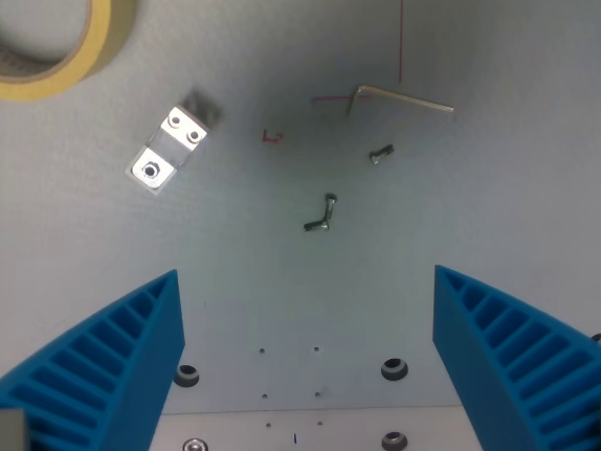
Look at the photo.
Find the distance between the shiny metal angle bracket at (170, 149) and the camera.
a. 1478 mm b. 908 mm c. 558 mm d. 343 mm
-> d
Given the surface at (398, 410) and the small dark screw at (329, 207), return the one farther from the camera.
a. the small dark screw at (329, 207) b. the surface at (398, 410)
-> b
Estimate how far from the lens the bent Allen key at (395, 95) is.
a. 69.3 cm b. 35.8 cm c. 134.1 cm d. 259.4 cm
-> b
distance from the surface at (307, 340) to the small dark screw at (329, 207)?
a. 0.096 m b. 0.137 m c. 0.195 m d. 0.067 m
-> a
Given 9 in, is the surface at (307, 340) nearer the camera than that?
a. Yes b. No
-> b
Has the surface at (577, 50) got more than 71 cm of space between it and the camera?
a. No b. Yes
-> a
